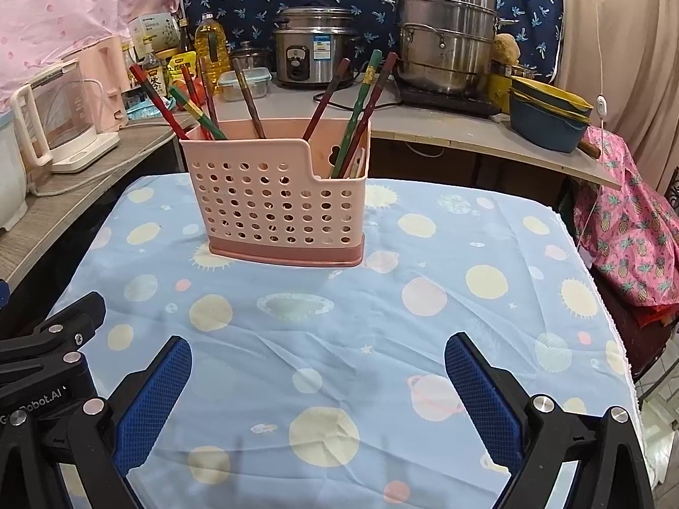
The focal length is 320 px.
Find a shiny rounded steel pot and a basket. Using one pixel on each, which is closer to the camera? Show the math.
Shiny rounded steel pot: pixel (448, 19), depth ≈ 54.5 cm
Basket: pixel (270, 205), depth ≈ 31.0 cm
Depths: 31.0 < 54.5
Closer: basket
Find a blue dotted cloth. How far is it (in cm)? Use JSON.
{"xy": [318, 438], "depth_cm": 20.6}
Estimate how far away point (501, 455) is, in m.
0.06
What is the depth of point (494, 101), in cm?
77.6
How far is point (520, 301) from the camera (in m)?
0.29
